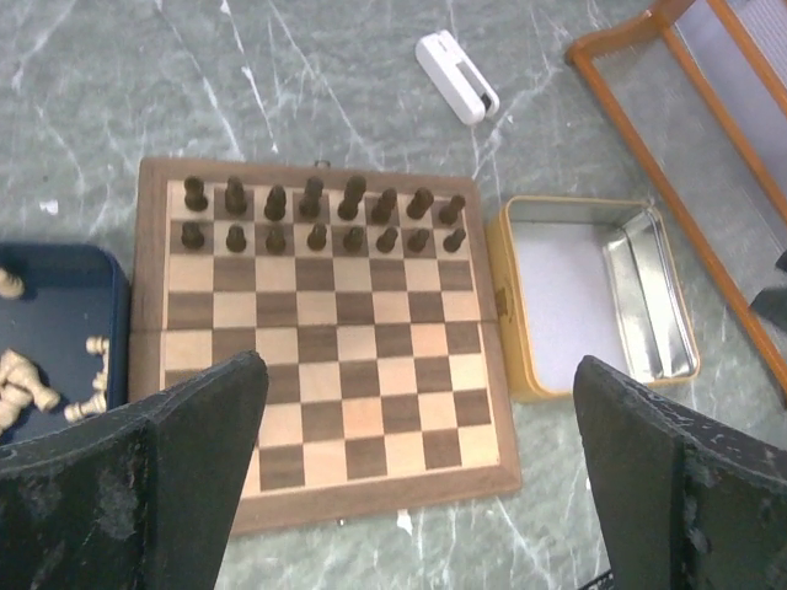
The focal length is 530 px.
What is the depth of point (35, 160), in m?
0.410
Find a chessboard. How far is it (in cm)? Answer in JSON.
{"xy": [305, 273], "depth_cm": 42.9}
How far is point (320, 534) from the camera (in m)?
0.397
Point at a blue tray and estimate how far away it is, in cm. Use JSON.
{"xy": [74, 306], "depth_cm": 38.5}
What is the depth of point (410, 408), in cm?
42.4
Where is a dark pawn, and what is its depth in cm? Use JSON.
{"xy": [197, 202], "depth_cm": 40.8}
